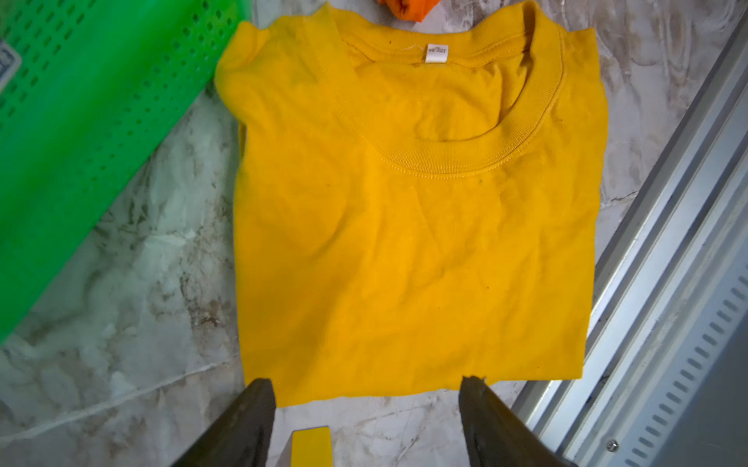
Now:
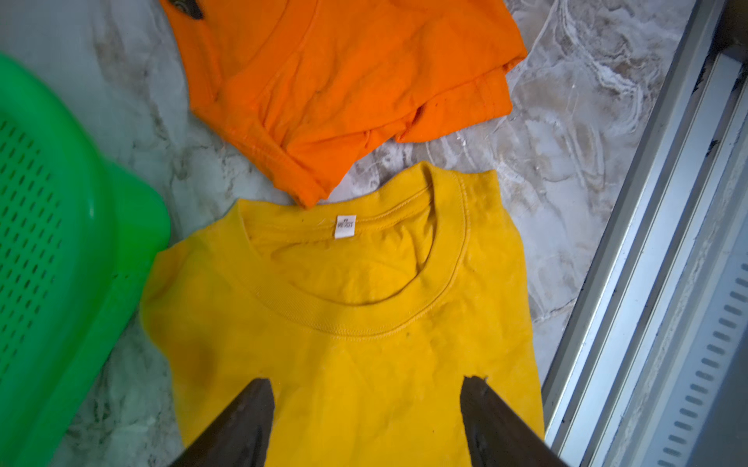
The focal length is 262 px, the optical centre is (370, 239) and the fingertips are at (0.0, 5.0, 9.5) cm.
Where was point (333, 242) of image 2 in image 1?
[422, 66]
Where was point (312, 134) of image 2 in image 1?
out of view
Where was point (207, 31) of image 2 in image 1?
out of view
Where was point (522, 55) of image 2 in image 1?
out of view
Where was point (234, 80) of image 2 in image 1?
out of view
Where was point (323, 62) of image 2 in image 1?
out of view
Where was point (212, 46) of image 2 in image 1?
out of view
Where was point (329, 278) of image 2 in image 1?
[408, 109]
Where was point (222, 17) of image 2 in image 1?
out of view
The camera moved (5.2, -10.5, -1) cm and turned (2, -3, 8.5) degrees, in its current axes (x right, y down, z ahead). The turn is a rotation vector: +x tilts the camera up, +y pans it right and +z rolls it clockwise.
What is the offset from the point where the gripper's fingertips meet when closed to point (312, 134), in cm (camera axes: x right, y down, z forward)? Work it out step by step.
Match in image 1: out of view, so can't triangulate
Depth by eye ≈ 16.2 cm
Right of the camera ≈ -3.6 cm
Down from the camera ≈ -6.1 cm
Offset = (right, down, depth) - fingertips = (-3.6, -6.1, 16.2) - (0.0, 5.0, 9.5) = (-3.6, -11.1, 6.7) cm
Between the fingers? no
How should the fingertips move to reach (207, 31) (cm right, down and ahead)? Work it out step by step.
Match in image 1: out of view, so can't triangulate
Depth by eye ≈ 16.9 cm
Right of the camera ≈ -10.6 cm
Down from the camera ≈ -12.6 cm
Offset = (right, down, depth) - fingertips = (-10.6, -12.6, 16.9) - (0.0, 5.0, 9.5) = (-10.6, -17.6, 7.4) cm
Between the fingers? no
